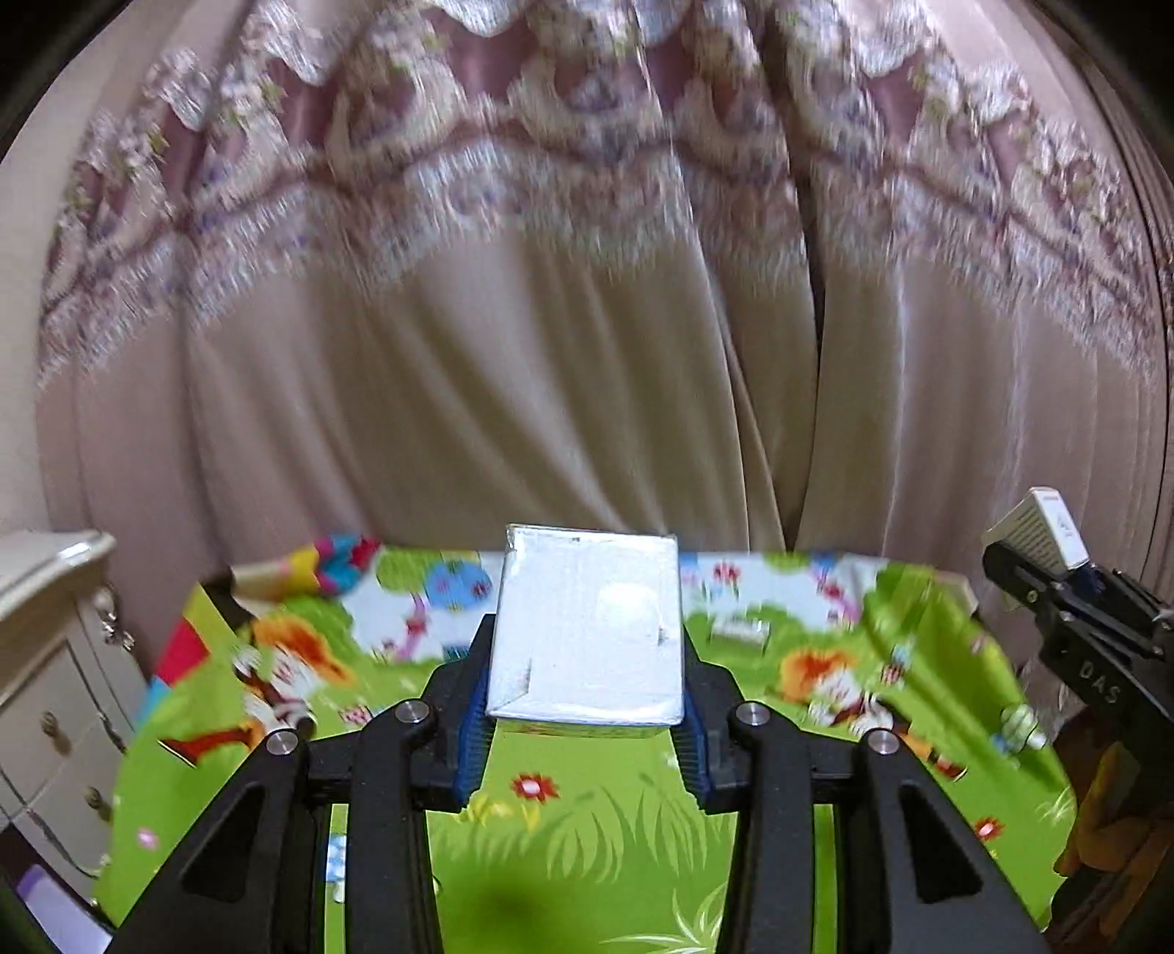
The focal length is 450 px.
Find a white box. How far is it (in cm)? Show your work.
Position in the image: (588, 607)
Edge pixels: (496, 625), (681, 639)
Apparent size = sqrt((681 - 496)^2 + (639 - 625)^2) = 186 px
True size: about 4.0 cm
Distance = focal length * true size / apparent size = 450 * 4.0 / 186 = 9.7 cm
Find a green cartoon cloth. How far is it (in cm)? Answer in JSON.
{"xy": [580, 846], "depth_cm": 26.1}
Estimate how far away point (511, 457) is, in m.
0.58
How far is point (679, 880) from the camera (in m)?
0.23
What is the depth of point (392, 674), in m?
0.47
